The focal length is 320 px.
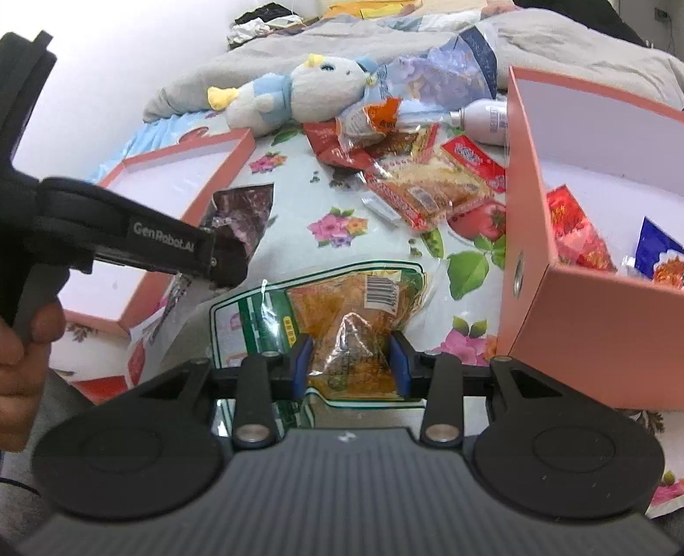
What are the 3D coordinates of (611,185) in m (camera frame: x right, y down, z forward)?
(0.321, -0.106, 0.275)

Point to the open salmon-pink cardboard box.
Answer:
(605,324)

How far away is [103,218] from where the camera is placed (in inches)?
3.49

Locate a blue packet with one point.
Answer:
(661, 254)

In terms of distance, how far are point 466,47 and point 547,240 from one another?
0.413 metres

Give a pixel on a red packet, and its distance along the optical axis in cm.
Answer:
(570,232), 20.4 cm

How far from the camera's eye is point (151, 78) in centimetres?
105.8

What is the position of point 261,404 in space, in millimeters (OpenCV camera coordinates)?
(-18, 29, 68)

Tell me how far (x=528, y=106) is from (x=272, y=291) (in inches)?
13.07

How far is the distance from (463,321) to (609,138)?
0.297 metres

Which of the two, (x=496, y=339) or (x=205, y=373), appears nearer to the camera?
(x=205, y=373)

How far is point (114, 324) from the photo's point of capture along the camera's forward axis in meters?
0.232

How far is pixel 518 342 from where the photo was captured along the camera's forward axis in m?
0.128

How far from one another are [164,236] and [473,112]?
1.216 feet

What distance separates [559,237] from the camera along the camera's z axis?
204 millimetres

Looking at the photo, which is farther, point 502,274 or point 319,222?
point 319,222

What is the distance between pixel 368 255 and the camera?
27.7 cm

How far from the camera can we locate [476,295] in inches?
9.10

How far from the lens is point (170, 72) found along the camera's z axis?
1.144 m

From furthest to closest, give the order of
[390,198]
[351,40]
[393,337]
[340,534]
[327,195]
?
[351,40]
[327,195]
[390,198]
[393,337]
[340,534]
